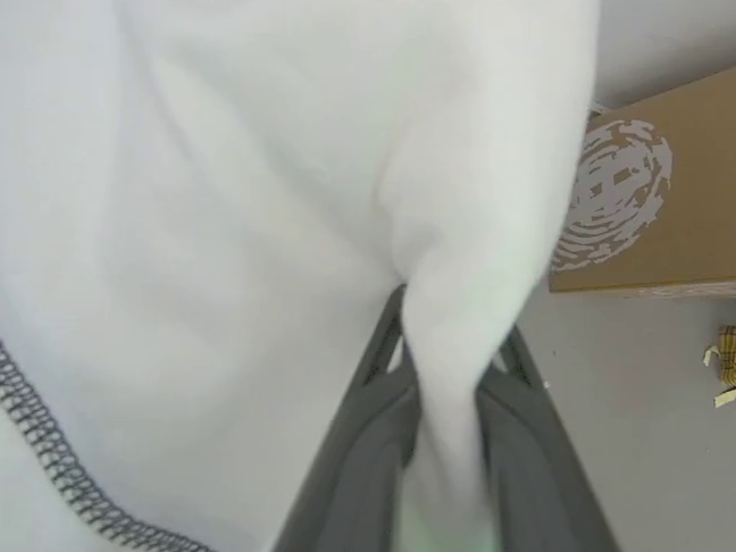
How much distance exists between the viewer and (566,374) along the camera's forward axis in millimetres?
784

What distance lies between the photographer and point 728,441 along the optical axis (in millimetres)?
999

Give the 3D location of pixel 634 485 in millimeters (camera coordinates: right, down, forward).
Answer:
(416, 331, 856)

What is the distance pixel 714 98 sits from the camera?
587mm

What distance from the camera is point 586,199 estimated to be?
2.355 feet

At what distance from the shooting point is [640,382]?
34.53 inches

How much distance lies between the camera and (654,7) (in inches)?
21.61

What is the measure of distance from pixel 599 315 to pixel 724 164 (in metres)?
0.319

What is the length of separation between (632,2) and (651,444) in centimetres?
68.9

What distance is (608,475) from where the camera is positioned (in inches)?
32.53

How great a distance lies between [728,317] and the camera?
40.88 inches

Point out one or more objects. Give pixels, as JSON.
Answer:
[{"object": "garment", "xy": [176, 162]}]

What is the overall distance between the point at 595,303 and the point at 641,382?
0.562ft

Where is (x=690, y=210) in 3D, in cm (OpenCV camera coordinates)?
(37.4, -7.5, 60.5)
